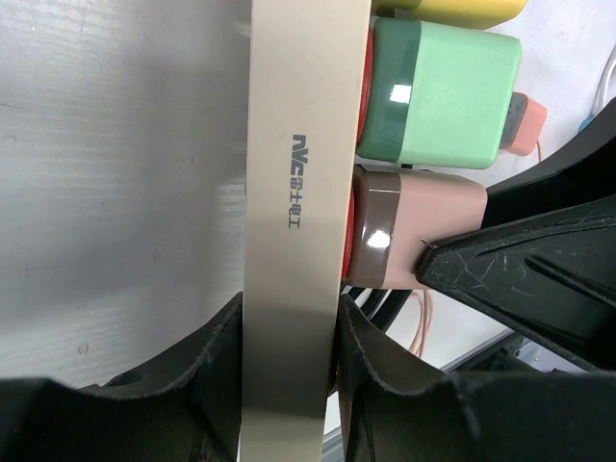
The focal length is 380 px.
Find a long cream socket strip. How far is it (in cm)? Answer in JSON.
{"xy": [306, 43], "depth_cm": 8.8}
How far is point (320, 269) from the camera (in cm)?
10.5
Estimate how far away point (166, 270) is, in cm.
16.6
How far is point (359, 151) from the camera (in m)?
0.115
